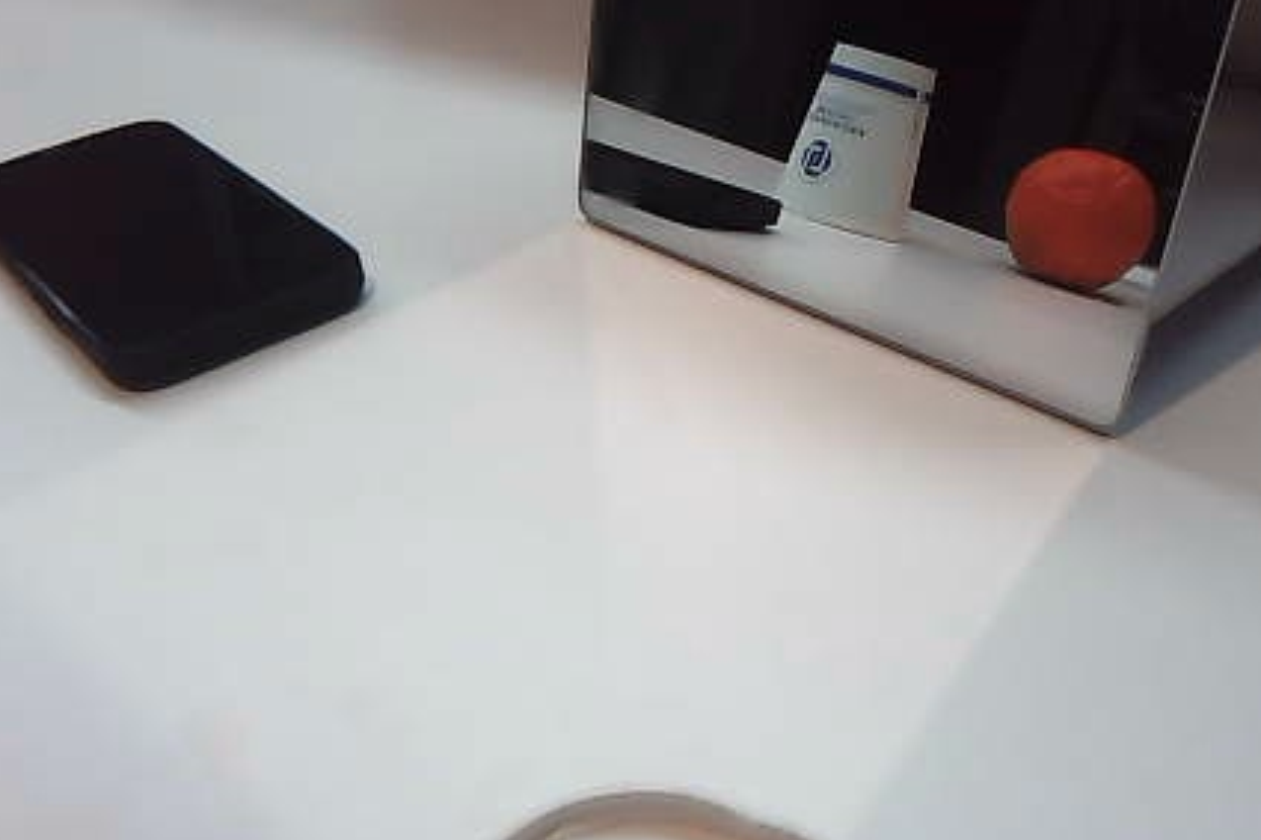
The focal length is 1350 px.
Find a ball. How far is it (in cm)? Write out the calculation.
Location: (1081, 209)
Opposite edges: (1007, 219), (1155, 219)
Size in pixels = 1155 - 1007 = 148 px
Real size ~ 3.7 cm
Depth = focal length * real size / size in pixels = 1350 * 3.7 / 148 = 33.8 cm
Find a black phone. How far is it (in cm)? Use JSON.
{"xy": [170, 262], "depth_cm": 41.3}
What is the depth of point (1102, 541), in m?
0.310
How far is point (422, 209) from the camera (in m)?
0.458
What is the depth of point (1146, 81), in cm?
31.7
